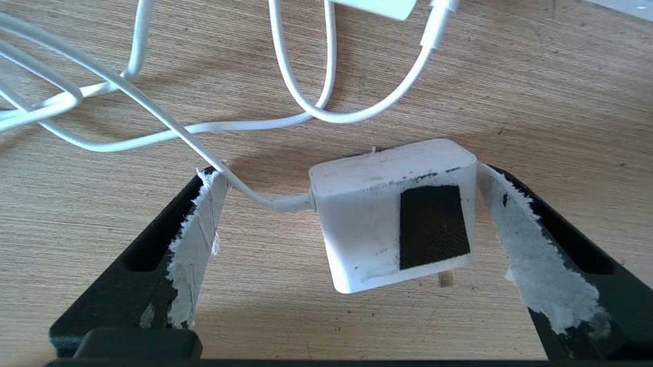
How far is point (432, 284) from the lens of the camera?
7.25 inches

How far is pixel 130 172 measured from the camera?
0.458 ft

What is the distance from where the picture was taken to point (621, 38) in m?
0.140

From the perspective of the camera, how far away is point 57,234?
0.146 meters

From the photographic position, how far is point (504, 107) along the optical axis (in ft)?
0.482

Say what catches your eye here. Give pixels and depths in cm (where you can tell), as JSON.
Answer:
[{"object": "white adapter", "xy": [377, 224], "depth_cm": 11.9}, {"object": "white cord", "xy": [240, 189]}]

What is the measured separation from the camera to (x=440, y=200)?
0.118 m

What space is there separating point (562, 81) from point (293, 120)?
12.0 cm

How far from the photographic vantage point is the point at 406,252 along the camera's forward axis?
0.124m

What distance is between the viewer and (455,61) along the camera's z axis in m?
0.136

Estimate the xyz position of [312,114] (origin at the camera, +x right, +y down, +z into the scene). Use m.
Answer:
(-0.006, -0.029, 0.131)

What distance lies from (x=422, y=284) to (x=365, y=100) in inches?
4.21

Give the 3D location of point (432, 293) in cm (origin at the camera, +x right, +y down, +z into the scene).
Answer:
(6.0, 6.0, 18.7)

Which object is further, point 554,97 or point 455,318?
point 455,318

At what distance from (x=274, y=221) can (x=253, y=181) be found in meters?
0.023

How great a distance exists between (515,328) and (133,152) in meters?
0.233

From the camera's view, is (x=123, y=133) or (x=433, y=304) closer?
(x=123, y=133)
